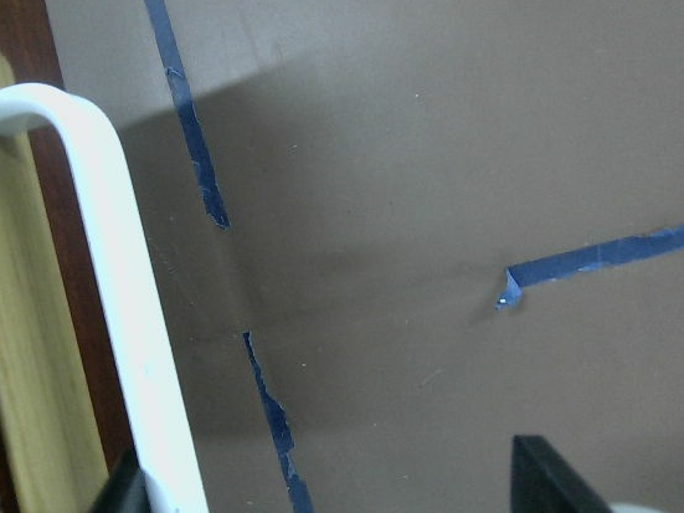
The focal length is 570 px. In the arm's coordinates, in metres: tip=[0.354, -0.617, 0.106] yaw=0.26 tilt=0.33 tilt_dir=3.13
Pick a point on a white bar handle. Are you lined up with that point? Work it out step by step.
White bar handle: pixel (9, 111)
Spot straight below the gripper: (389, 371)
Gap right in the picture ≈ -0.073 m
Gap up in the picture ≈ 0.095 m
Picture right, in the arm's axes = (cos(yaw), sin(yaw)) = (cos(0.26), sin(0.26)) = (0.966, 0.257)
Picture up, in the arm's axes = (-sin(yaw), cos(yaw)) = (-0.257, 0.966)
Move = gap right × picture right + gap up × picture up = -0.073 × (0.966, 0.257) + 0.095 × (-0.257, 0.966) = (-0.095, 0.073) m
New position = tip + move = (0.354, -0.617) + (-0.095, 0.073) = (0.259, -0.544) m
Length of the move = √((-0.095)² + 0.073²) = 0.120 m
Lined up (within 0.02 m)? 0.120 ≥ 0.02, so no
